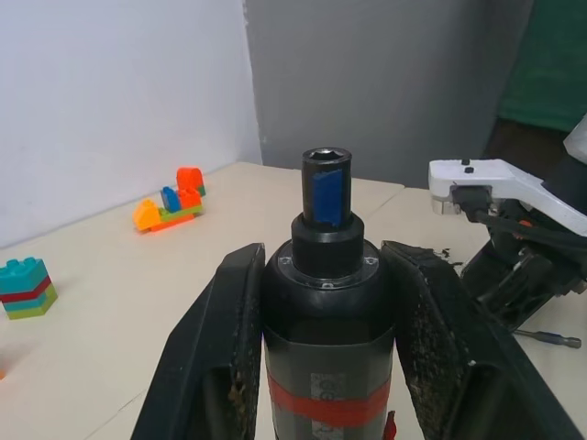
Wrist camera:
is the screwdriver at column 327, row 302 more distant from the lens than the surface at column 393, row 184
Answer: no
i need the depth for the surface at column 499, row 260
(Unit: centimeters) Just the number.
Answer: 24.0
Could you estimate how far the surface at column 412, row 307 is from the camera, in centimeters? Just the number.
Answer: 7.5
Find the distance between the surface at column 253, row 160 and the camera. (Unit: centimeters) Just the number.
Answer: 87.3
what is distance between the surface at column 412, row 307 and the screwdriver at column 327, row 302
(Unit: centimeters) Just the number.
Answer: 1.8
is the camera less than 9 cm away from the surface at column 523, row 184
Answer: no
